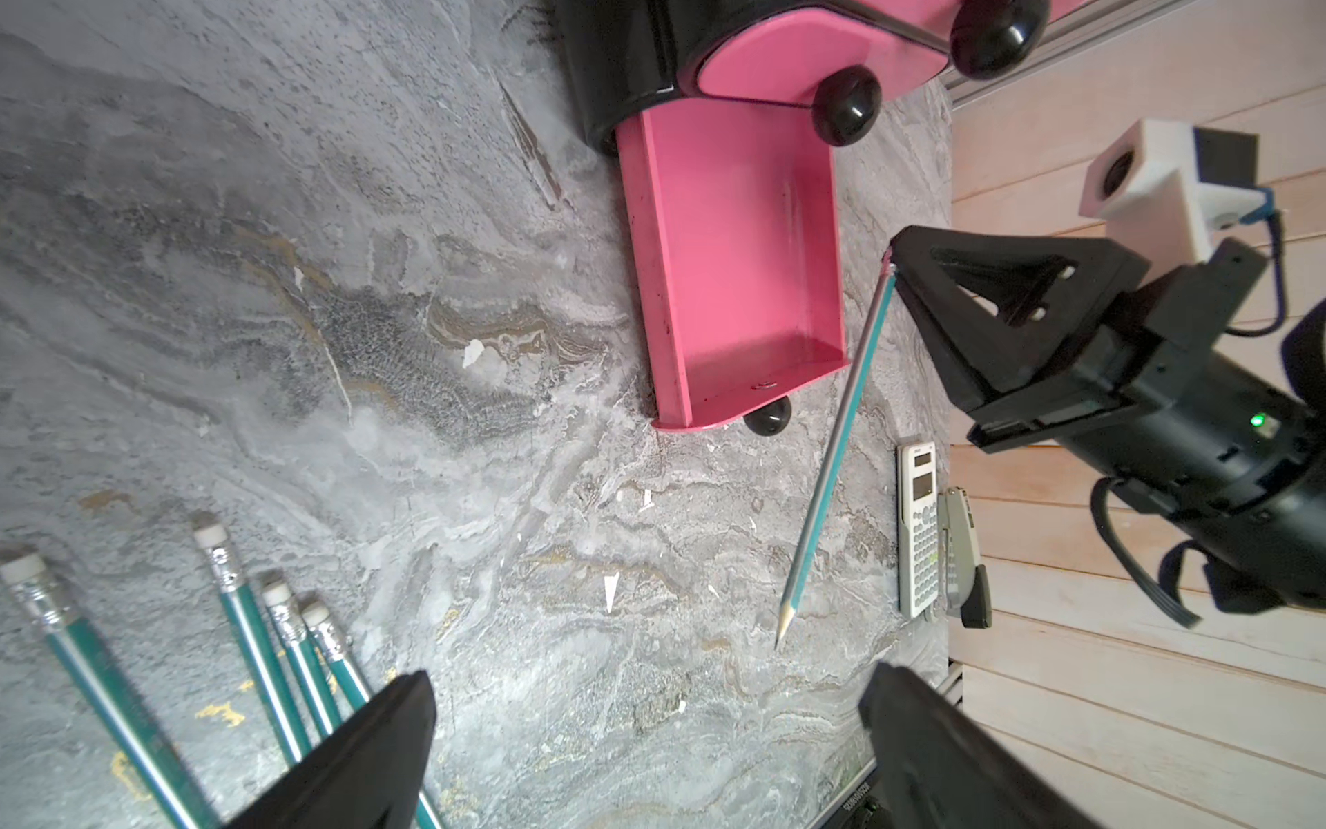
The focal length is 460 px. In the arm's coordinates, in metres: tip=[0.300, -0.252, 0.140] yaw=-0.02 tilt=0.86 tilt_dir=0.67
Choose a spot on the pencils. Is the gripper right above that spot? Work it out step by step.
Pencils: pixel (257, 646)
Going straight down, the gripper lands at: (447, 565)
Error right in the picture ≈ -0.059 m
Error up in the picture ≈ -0.013 m
Picture right, in the arm's axes = (cos(yaw), sin(yaw)) = (cos(-0.02), sin(-0.02)) = (1.000, -0.020)
Picture up, in the arm's axes = (-sin(yaw), cos(yaw)) = (0.020, 1.000)
Move = error right × picture right + error up × picture up = -0.059 × (1.000, -0.020) + (-0.013) × (0.020, 1.000) = (-0.059, -0.012) m
Target = tip + move = (0.300, -0.252) + (-0.059, -0.012) = (0.241, -0.264) m
Length of the move = √((-0.059)² + (-0.012)²) = 0.060 m
Lined up (within 0.02 m)? 0.060 ≥ 0.02, so no
